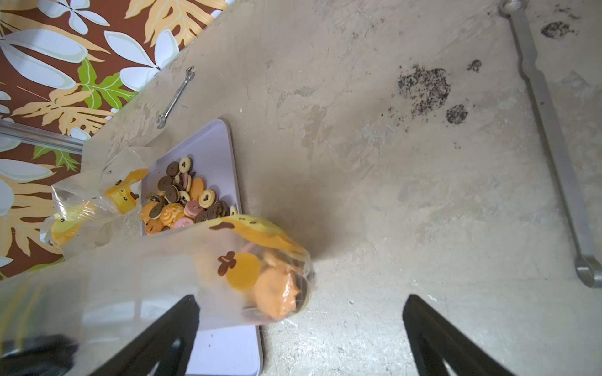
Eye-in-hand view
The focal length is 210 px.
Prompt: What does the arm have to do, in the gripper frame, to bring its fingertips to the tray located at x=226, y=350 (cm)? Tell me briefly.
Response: Move 10.8 centimetres left, 25.0 centimetres down and 11.4 centimetres forward.

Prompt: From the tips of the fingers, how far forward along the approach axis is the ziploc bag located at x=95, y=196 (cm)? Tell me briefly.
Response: 24.5 centimetres along the approach axis.

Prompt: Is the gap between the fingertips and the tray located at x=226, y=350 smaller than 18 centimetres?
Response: no

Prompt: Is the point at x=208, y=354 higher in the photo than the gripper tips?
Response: No.

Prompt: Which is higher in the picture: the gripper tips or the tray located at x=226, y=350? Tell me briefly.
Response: The gripper tips are higher in the picture.

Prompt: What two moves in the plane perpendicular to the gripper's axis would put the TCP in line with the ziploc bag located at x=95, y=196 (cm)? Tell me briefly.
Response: You'd move 34.7 centimetres left and 8.3 centimetres down.

